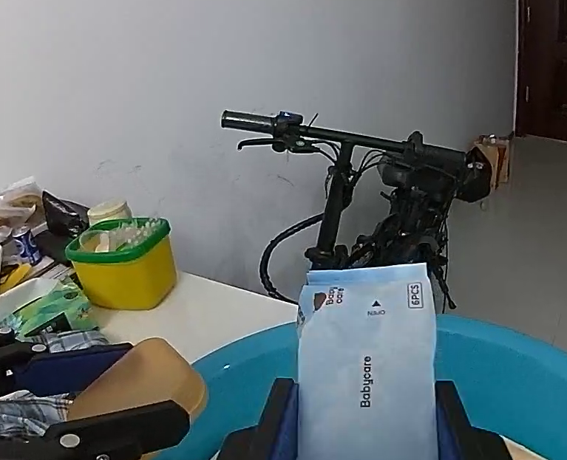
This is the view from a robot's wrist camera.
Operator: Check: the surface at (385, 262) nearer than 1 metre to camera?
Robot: Nope
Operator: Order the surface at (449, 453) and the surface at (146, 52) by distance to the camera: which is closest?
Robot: surface at (449, 453)
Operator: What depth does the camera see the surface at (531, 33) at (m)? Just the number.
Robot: 3.18
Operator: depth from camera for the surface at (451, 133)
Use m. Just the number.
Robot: 2.37
